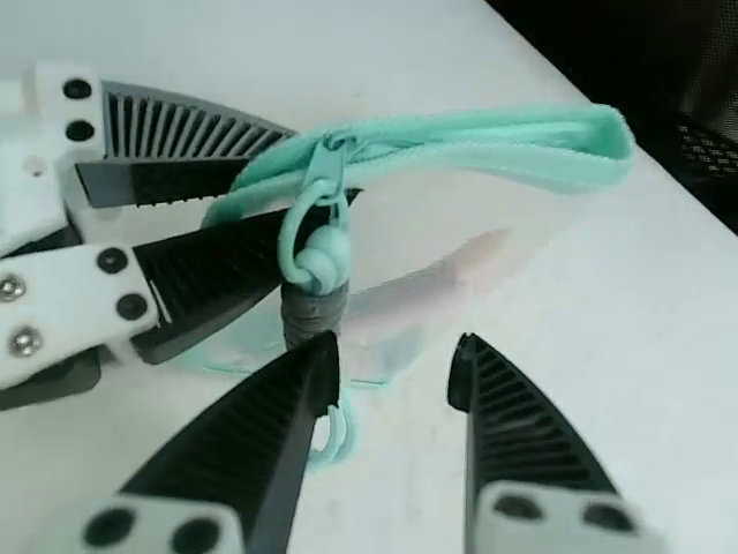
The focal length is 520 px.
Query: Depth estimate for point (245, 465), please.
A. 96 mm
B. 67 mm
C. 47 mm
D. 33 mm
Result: A
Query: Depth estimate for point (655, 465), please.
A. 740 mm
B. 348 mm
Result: B
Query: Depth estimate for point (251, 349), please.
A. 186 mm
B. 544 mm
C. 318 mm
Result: C
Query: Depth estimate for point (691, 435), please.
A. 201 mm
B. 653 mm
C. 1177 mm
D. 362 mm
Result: D
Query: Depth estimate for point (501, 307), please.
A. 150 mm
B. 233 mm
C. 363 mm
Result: C
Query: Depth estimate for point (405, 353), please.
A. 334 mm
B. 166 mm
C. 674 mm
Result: A
